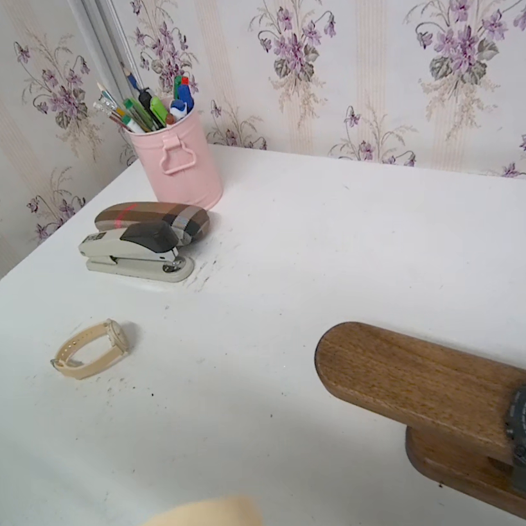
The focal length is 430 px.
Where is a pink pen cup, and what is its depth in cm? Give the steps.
Location: (176, 159)
Edge pixels: (148, 177), (212, 155)
Size in pixels = sqrt((212 - 148)**2 + (177 - 155)**2) = 68 px
Actual size ~ 8.5 cm
Distance = focal length * actual size / size in pixels = 430 * 8.5 / 68 = 53.8 cm
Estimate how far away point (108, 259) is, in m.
0.534
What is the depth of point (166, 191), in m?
0.560
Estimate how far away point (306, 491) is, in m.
0.321
